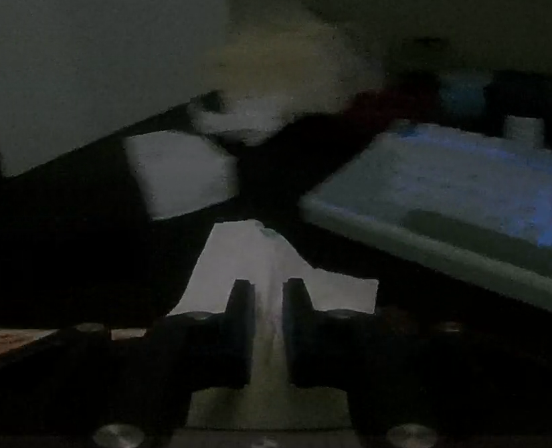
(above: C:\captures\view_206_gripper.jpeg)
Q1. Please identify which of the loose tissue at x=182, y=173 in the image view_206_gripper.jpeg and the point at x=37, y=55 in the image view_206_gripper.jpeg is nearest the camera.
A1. the loose tissue at x=182, y=173 in the image view_206_gripper.jpeg

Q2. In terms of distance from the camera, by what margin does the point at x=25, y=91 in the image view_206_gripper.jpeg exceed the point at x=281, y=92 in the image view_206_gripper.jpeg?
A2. About 20.1 inches.

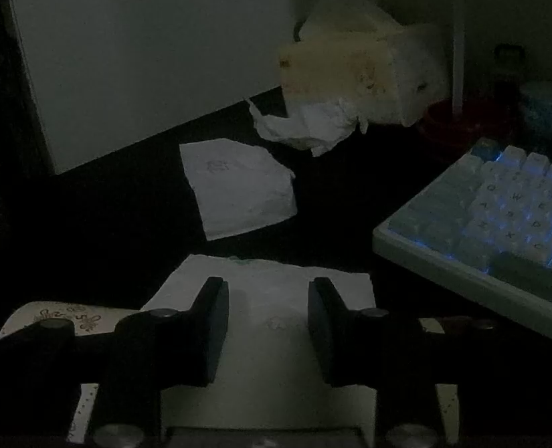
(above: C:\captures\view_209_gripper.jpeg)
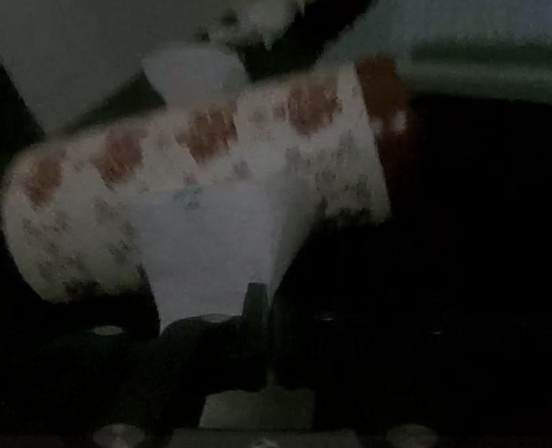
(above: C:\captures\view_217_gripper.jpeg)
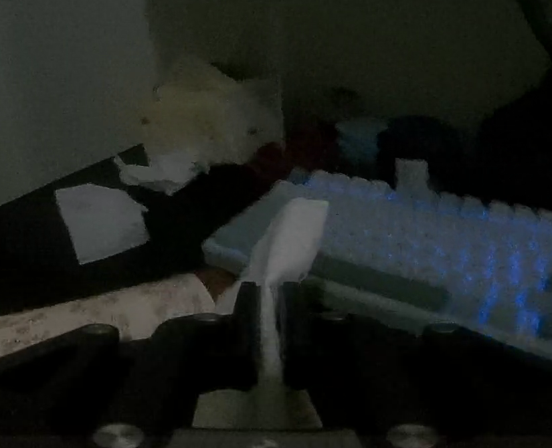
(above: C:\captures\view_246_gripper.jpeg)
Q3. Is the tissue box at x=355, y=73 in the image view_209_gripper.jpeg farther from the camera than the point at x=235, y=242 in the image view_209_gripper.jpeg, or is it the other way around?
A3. The tissue box at x=355, y=73 in the image view_209_gripper.jpeg, I'd say.

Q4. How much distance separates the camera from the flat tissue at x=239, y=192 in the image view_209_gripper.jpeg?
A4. Estimated at 13.8 inches.

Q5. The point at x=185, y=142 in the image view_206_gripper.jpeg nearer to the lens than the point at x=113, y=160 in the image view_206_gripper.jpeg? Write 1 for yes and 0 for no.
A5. 1

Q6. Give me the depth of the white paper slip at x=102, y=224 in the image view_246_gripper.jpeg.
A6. The camera is 16.6 inches from the white paper slip at x=102, y=224 in the image view_246_gripper.jpeg.

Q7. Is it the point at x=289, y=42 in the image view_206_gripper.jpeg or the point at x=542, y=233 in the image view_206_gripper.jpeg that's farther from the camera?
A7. The farther one is the point at x=289, y=42 in the image view_206_gripper.jpeg.

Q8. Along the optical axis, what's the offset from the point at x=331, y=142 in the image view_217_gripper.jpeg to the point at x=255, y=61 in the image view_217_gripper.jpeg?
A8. The point at x=255, y=61 in the image view_217_gripper.jpeg is 10.5 inches farther back.

